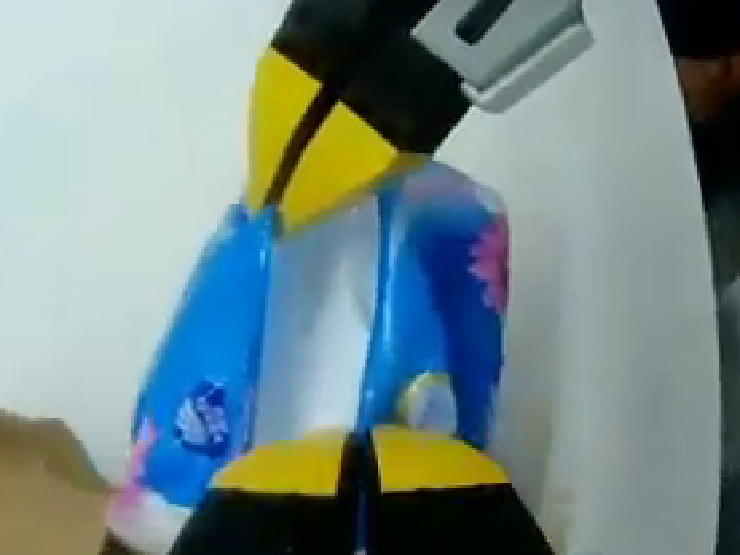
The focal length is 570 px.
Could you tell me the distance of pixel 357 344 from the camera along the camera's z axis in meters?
0.14

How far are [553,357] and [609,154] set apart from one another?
0.568 feet

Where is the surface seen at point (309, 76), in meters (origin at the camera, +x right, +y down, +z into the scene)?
(-0.015, -0.049, 0.133)

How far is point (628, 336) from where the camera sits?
31.5 cm

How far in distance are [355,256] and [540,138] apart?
0.30m

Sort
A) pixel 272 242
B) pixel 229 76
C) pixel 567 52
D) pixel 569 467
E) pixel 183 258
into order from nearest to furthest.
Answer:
pixel 567 52 < pixel 272 242 < pixel 569 467 < pixel 183 258 < pixel 229 76

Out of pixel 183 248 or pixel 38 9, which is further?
pixel 38 9

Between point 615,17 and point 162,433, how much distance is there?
544mm

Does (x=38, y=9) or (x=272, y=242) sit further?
(x=38, y=9)

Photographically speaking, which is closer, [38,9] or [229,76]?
[229,76]

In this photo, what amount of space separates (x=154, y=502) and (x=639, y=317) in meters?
0.29

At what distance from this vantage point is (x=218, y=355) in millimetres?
136

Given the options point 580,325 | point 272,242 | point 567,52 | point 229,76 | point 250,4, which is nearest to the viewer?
point 567,52

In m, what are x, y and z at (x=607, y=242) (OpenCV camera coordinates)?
(0.156, -0.019, 0.350)

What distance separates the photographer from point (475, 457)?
3.80 inches

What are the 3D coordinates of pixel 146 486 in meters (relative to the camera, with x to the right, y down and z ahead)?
(-0.055, 0.055, 0.129)

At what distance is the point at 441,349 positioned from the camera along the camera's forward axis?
144 millimetres

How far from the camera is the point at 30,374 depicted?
30.9 centimetres

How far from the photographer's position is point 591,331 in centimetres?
31.9

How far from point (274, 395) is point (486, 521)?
0.07 m

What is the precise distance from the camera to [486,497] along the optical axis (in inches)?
3.25

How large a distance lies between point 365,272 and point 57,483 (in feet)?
0.60

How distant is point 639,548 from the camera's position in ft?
0.82
